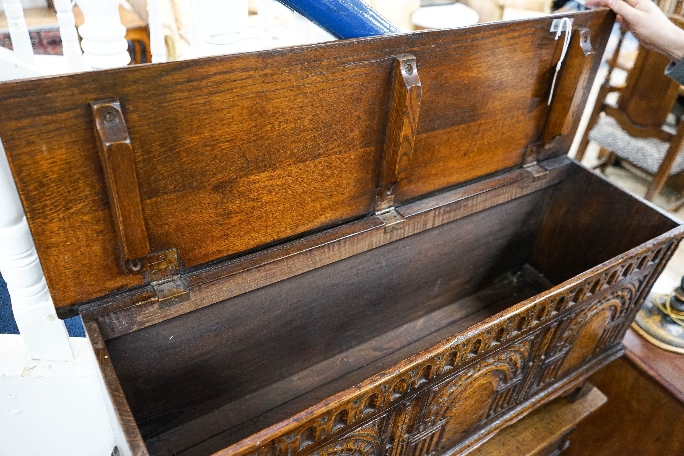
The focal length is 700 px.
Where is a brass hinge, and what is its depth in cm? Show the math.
Pixel: (167, 278)
Edge pixels: (158, 252), (175, 303)
Span in the image = √((175 − 158)² + (303 − 252)²) = 54 px
Real span ≈ 6.5 cm
Distance from the camera = focal length × real span / span in the image = 700 × 6.5 / 54 = 84.3 cm
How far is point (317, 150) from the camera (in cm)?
87.7
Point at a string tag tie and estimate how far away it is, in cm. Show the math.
Pixel: (566, 44)
Edge pixels: (549, 104), (566, 17)
Span in the image = √((566 − 549)² + (104 − 17)²) = 89 px
Real span ≈ 12.8 cm
Distance from the camera = focal length × real span / span in the image = 700 × 12.8 / 89 = 100.7 cm
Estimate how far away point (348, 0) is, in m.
0.856
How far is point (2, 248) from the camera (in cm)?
81.6
